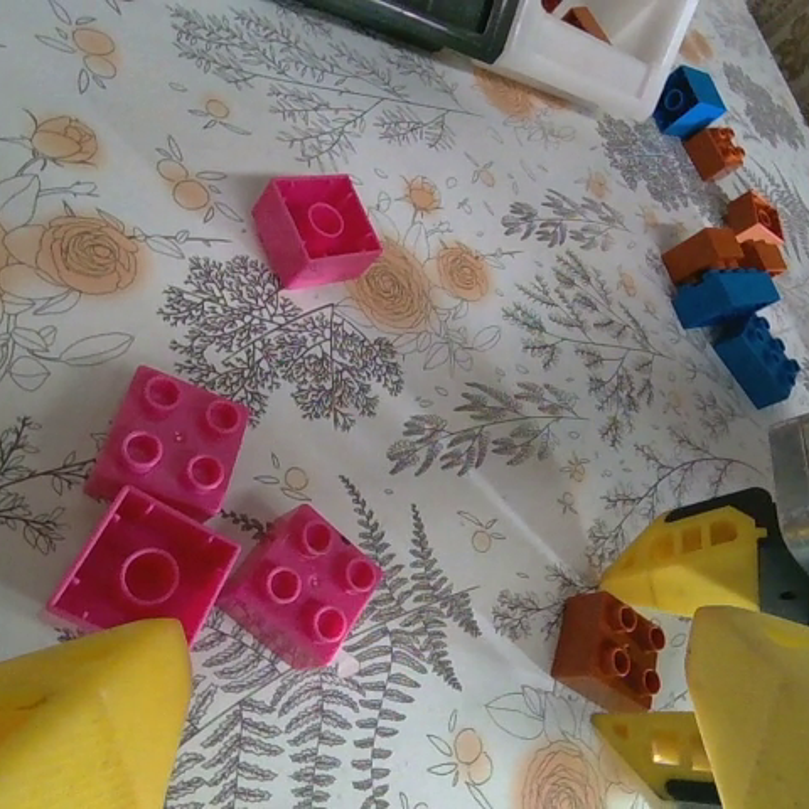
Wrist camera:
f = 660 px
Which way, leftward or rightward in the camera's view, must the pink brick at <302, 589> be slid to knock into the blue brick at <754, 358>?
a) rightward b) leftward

a

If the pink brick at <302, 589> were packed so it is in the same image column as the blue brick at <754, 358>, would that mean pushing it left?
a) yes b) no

b

